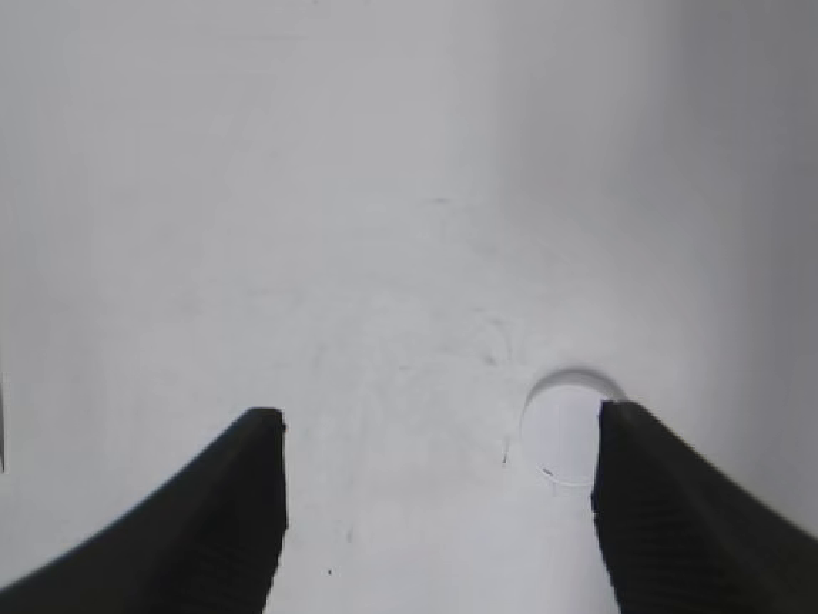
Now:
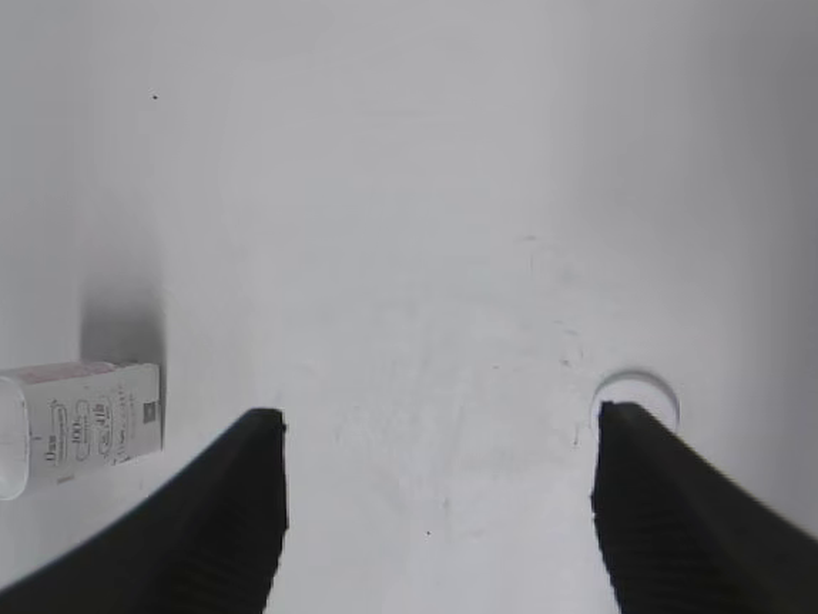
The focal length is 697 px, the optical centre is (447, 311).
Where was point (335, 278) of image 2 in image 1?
[196, 257]
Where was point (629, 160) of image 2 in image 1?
[562, 93]
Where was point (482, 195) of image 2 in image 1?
[375, 145]
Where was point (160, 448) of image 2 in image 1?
[1, 469]
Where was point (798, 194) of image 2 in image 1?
[784, 135]
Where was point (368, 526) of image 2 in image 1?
hidden
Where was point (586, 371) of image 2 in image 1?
[515, 370]
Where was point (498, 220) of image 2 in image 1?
[397, 177]
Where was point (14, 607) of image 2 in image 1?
on the gripper
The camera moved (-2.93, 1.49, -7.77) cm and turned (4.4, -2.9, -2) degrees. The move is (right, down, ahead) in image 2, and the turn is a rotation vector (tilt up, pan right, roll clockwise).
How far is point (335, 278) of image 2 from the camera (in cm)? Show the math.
Match in image 1: (196, 257)
Lens distortion: small
With the camera's turn undone = (196, 257) rotated by (-4.4, 2.9, 2) degrees = (237, 303)
Disparity in x = 237 - 335 = -98 px
Pixels from centre = 237 - 447 = -210 px
Depth = (focal length * move right - pixels from centre * move ahead) / disparity = (697 * (-2.93) - (-210) * (-7.77)) / (-98) = (-2042.21 - 1631.7) / (-98) = -3673.91 / (-98) = 37.5 cm
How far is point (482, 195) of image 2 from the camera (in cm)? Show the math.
Match in image 1: (375, 145)
Lens distortion: small
With the camera's turn undone = (375, 145) rotated by (-4.4, 2.9, 2) degrees = (416, 199)
Disparity in x = 416 - 482 = -66 px
Pixels from centre = 416 - 447 = -31 px
Depth = (focal length * move right - pixels from centre * move ahead) / disparity = (697 * (-2.93) - (-31) * (-7.77)) / (-66) = (-2042.21 - 240.87) / (-66) = -2283.08 / (-66) = 34.6 cm
